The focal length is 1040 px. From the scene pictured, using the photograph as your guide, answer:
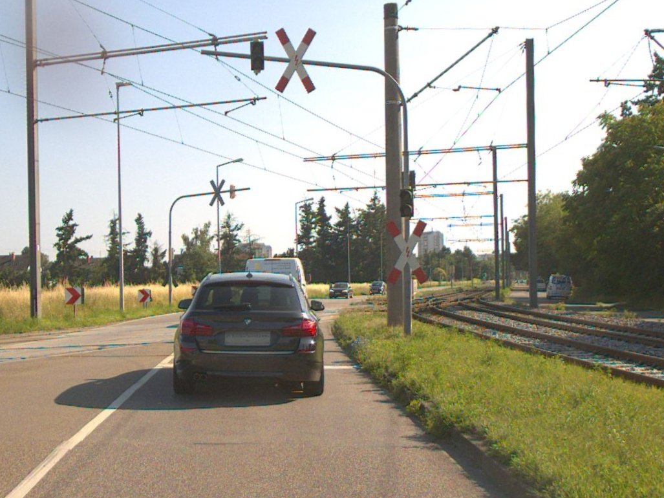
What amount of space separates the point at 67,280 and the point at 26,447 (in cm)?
3005

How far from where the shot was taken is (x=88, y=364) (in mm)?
16517

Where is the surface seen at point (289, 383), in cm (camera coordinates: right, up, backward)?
(-50, -154, -1252)

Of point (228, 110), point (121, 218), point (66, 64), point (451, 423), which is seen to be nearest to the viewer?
point (451, 423)

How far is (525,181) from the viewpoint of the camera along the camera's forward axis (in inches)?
2037

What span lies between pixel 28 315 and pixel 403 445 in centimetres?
2388

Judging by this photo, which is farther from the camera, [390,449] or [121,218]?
[121,218]

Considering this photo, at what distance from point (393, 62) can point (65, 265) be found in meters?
12.9

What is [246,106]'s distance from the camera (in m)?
27.9

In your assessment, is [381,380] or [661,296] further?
[661,296]

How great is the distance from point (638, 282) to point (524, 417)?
1982 inches

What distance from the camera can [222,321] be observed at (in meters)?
11.8

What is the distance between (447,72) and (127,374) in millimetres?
12969

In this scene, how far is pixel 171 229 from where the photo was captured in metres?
50.8

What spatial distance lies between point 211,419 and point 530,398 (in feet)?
10.4

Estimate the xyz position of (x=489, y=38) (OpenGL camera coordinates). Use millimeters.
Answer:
(3712, 4771, -25254)

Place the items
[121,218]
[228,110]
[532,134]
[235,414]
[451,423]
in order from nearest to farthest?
[451,423], [235,414], [228,110], [121,218], [532,134]

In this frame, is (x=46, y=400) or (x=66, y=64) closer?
(x=46, y=400)

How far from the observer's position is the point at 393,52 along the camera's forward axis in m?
24.9

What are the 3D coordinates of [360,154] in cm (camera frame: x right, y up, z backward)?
(142, 454, -5326)

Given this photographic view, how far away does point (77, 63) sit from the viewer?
29758mm

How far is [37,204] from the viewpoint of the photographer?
29983 millimetres

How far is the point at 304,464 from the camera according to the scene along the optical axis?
819 centimetres
